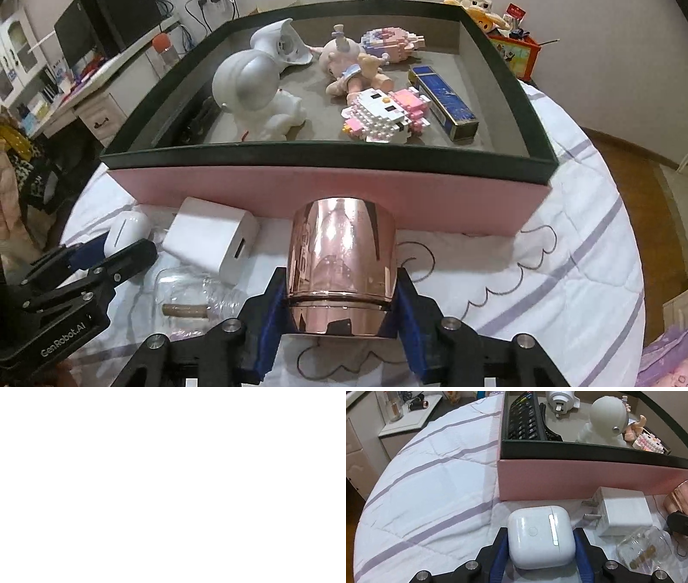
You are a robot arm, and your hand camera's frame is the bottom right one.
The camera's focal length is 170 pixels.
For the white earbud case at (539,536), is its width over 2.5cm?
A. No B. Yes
B
